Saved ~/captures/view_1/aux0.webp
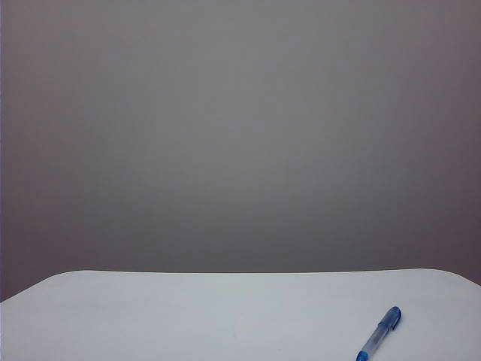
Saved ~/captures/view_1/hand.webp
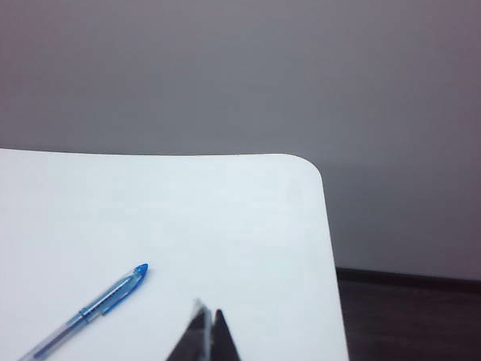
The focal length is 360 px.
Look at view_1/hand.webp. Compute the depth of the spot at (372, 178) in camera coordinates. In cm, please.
About 86.9 cm.

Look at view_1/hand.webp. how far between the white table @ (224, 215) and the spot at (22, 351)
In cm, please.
About 21.1 cm.

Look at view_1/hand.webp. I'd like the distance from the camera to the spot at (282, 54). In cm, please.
About 69.5 cm.

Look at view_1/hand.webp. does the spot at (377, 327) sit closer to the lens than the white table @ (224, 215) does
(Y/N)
N.

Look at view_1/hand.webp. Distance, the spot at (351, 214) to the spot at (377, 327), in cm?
About 38.8 cm.

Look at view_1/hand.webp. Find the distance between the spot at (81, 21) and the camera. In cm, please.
About 69.7 cm.

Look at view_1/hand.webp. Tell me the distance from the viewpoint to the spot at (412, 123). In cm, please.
About 76.5 cm.

